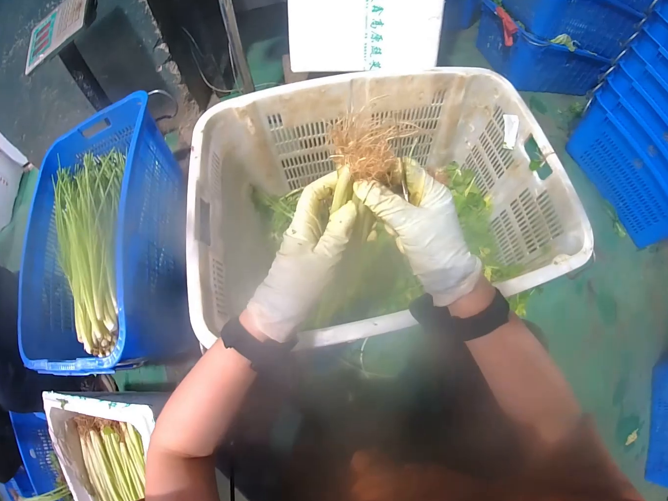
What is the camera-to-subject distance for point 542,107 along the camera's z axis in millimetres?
969

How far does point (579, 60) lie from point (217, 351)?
4.857ft

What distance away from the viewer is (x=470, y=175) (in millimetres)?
751

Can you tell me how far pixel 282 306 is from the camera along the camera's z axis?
0.259 meters

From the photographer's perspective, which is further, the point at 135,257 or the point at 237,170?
the point at 237,170

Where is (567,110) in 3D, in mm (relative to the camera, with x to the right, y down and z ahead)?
(1042, -643, 962)

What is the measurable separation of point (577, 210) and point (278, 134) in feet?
2.095

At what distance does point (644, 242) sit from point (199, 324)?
1384mm

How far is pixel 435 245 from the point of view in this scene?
0.765ft

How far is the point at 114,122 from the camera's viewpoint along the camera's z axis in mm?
595

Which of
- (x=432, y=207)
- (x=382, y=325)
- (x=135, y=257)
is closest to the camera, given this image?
(x=432, y=207)

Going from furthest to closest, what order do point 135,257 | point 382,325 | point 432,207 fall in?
1. point 135,257
2. point 382,325
3. point 432,207

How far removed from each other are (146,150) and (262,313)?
1.745 feet

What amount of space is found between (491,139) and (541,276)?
1.338 ft

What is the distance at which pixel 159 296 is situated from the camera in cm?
59.3

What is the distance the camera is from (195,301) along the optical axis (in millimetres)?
413

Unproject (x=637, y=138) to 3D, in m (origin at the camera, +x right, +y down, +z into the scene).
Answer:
(0.925, -0.346, 0.527)

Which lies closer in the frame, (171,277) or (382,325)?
(382,325)

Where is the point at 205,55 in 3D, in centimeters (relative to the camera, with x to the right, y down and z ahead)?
(-47.8, -66.3, 83.3)

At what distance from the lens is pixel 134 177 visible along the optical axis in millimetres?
495

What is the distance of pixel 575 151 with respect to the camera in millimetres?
827

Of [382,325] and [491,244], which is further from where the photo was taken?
[491,244]

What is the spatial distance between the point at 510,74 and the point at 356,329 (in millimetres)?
1183
